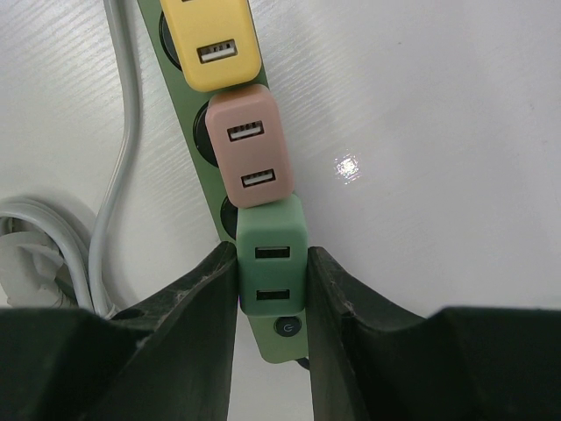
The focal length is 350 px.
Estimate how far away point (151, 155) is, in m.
0.192
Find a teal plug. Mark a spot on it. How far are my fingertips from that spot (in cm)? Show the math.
Where the fingertips would meet: pixel (272, 251), depth ≈ 14.9 cm
Teal plug: pixel (272, 236), depth ≈ 12.1 cm
Ahead = object depth - fingertip depth = 12.1 - 14.9 = -2.8 cm
Right of the fingertips ≈ 0.0 cm
Down from the fingertips ≈ -0.9 cm
Total distance = √(ahead² + right² + down²) = √((-2.8)² + 0.0² + (-0.9)²) = 2.9 cm
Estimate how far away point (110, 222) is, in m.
0.205
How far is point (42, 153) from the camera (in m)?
0.187
